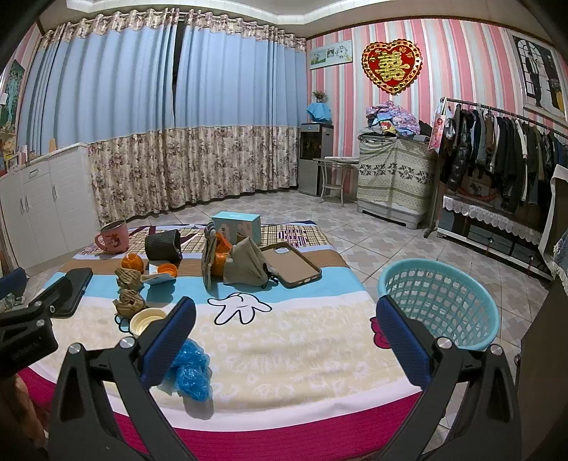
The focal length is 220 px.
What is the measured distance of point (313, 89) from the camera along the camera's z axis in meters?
2.829

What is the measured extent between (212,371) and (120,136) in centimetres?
245.6

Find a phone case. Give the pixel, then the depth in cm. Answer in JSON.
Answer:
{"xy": [291, 264], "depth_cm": 42.6}

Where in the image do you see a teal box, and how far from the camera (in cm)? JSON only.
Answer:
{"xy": [236, 223], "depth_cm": 48.2}

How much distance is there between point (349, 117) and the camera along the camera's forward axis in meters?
2.558

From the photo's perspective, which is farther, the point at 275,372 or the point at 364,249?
the point at 364,249

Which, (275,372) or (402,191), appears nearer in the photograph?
(275,372)

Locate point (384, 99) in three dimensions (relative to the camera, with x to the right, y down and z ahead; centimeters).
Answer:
(121.5, -163.0, 209.9)

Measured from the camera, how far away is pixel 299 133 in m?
3.004

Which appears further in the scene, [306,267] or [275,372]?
[306,267]

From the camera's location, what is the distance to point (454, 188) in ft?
4.712

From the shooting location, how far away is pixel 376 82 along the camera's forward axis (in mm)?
2083

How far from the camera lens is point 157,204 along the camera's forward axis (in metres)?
2.156

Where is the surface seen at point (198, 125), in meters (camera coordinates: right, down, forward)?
(-1.000, -1.244, 2.183)

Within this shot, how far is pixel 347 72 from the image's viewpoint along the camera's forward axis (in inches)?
91.03

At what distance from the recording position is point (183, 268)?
40.4cm

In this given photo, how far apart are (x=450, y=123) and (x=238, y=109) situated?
2.378 meters

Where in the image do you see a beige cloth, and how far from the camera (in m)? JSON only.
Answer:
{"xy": [245, 264], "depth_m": 0.355}

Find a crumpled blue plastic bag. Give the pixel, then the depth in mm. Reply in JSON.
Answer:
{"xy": [190, 369], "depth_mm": 165}

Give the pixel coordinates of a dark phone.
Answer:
(73,291)

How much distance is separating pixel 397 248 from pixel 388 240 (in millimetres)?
139

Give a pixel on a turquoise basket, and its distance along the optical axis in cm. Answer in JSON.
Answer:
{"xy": [440, 301], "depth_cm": 38.0}

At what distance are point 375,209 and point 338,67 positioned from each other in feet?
6.933
